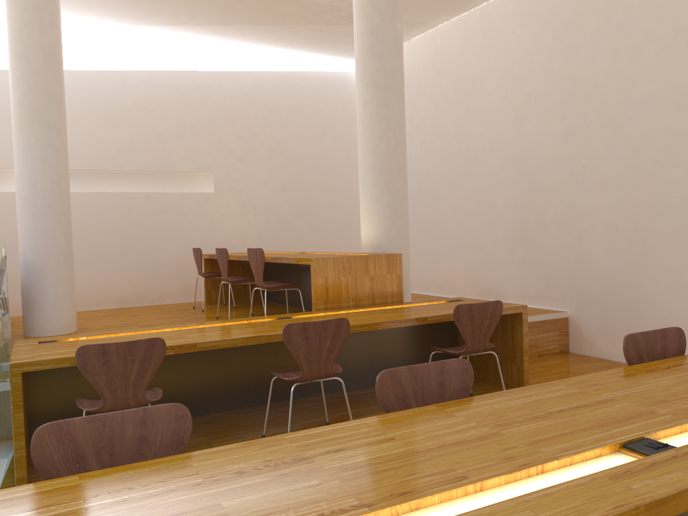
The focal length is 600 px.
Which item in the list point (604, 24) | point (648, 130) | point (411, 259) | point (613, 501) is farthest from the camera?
point (411, 259)

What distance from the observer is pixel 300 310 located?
622 centimetres

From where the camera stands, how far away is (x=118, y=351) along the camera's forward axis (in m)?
2.67

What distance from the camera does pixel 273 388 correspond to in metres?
4.09

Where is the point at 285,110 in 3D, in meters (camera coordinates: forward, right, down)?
(8.06, -0.79, -2.00)

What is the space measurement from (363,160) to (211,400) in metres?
2.40

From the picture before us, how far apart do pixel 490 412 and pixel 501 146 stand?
4.82 metres

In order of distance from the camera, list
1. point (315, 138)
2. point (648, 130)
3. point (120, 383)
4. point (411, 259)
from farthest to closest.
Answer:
1. point (315, 138)
2. point (411, 259)
3. point (648, 130)
4. point (120, 383)

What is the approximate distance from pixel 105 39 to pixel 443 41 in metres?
4.01

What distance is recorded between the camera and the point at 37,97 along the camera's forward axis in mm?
5006

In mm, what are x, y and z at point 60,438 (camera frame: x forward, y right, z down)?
(1478, -704, 447)

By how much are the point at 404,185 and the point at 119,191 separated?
3929mm

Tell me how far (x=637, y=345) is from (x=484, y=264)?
4052mm

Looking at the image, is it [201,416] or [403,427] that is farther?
[201,416]

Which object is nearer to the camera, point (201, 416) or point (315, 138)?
point (201, 416)

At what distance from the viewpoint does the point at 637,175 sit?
4.76 meters

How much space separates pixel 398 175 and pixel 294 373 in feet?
7.66

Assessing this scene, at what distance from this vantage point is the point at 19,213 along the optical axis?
16.6 ft

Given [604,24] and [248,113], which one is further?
[248,113]

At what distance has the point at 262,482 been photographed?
4.22ft

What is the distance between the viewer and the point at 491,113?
6226 mm

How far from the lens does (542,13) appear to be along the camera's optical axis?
5548mm

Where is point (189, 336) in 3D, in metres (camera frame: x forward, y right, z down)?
(3.30, -0.86, 0.44)
